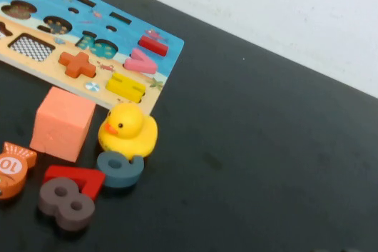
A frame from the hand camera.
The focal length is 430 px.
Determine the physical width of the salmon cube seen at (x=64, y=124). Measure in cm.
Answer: 3.8 centimeters
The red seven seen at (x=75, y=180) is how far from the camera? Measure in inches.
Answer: 12.0 inches
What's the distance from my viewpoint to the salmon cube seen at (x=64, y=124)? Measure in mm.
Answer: 310 millimeters
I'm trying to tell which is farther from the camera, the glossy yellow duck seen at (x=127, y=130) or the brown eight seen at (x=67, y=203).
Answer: The glossy yellow duck
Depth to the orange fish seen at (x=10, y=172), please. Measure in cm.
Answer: 28.8 centimeters
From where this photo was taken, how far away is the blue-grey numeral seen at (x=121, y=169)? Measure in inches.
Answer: 12.9 inches
